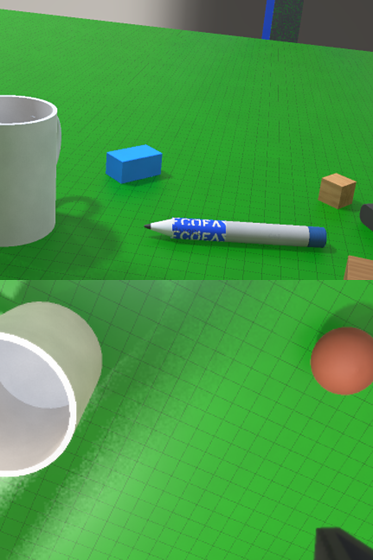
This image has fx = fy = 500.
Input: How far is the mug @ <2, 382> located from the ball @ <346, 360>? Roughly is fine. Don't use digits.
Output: twenty-two centimetres
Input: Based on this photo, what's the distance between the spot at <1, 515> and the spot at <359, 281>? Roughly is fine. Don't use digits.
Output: thirty centimetres
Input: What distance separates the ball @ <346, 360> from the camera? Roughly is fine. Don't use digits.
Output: twenty-nine centimetres
